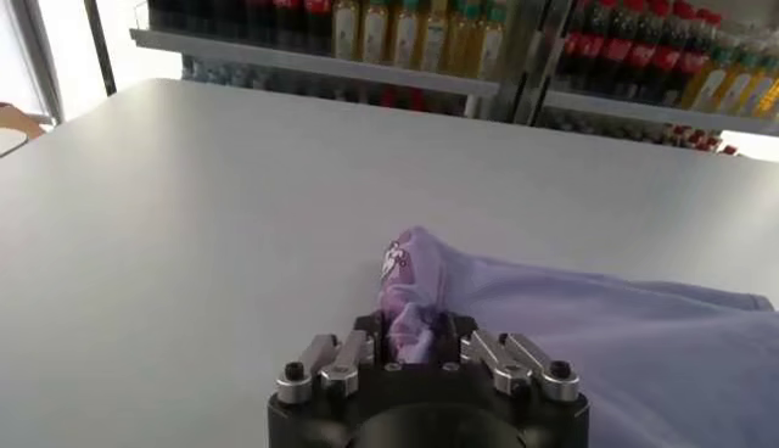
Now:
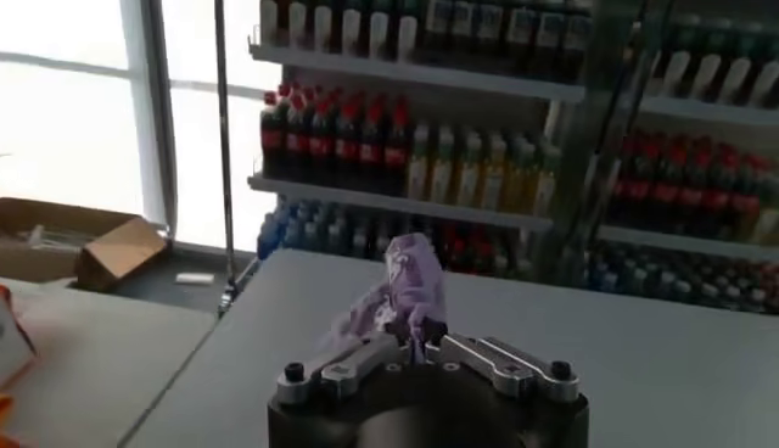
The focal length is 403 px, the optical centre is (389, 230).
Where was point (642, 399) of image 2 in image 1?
[603, 220]
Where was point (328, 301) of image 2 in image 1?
[213, 127]
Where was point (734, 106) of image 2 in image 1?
out of view
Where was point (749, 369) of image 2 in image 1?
[707, 193]
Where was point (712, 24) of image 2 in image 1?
out of view
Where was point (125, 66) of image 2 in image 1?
out of view
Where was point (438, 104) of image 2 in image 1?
out of view
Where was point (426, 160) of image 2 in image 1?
[356, 7]
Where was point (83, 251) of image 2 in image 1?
out of view
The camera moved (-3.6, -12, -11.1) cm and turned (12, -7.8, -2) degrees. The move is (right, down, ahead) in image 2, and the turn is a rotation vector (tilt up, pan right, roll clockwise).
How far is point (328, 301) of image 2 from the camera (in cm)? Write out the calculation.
In image 1: (213, 127)
Lens distortion: small
Corrected for the turn = (213, 127) rotated by (-12, 7.8, 2) degrees = (281, 212)
Disparity in y = 212 − 301 = -89 px
Pixels from centre = 212 − 230 = -18 px
Depth = (focal length × move down − pixels from centre × move ahead) ÷ disparity = (403 × (-12) − (-18) × (-11.1)) ÷ (-89) = (-4836 − 199.8) ÷ (-89) = -5035.8 ÷ (-89) = 56.6 cm
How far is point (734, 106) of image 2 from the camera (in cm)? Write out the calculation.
In image 1: out of view, so can't triangulate
Estimated depth ≈ 103.3 cm
